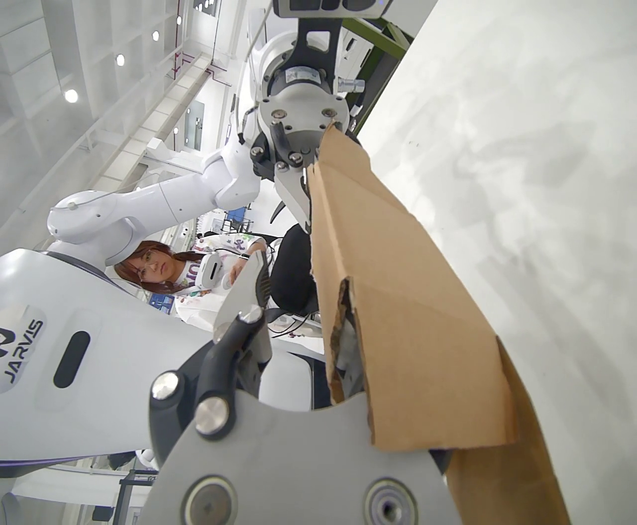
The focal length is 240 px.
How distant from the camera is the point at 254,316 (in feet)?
0.26

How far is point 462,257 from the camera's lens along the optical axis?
0.25 meters

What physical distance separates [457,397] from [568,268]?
181 mm

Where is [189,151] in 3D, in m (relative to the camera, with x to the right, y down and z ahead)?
(-2.876, -2.213, 5.502)

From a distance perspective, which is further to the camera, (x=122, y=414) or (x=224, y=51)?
(x=224, y=51)

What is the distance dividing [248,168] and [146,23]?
6.48 meters

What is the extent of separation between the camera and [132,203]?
403 mm

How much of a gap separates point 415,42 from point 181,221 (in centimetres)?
53.7

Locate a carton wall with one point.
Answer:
(408, 317)

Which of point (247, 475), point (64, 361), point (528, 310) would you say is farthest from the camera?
point (64, 361)

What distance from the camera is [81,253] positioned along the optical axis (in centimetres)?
37.8

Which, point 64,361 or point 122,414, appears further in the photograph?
point 122,414

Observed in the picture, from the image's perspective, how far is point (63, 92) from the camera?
128.52 inches

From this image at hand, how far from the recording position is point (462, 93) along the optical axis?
0.939 ft

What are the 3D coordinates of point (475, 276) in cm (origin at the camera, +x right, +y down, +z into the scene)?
(16.8, 3.1, 23.6)

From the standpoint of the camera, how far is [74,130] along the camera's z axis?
3.72 m

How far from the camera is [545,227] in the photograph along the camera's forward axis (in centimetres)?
18.3

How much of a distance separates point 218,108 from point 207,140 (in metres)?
0.79
